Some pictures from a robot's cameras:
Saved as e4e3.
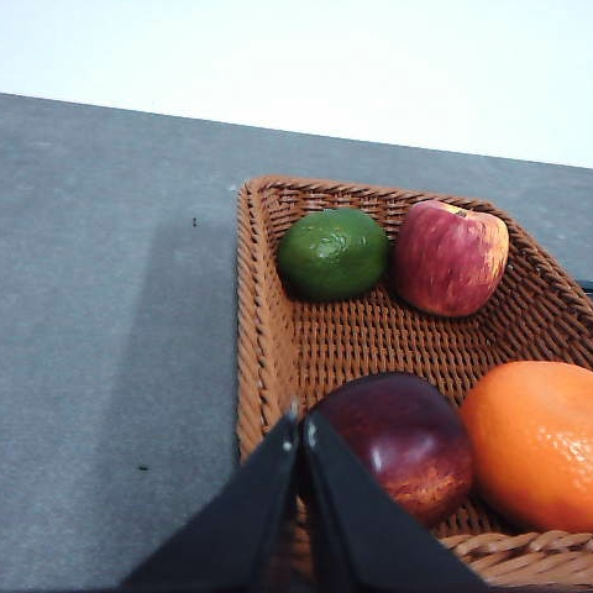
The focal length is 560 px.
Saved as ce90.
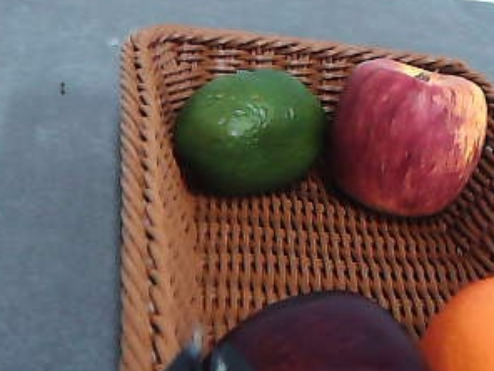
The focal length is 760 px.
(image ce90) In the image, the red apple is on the right.
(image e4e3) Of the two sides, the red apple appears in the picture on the right.
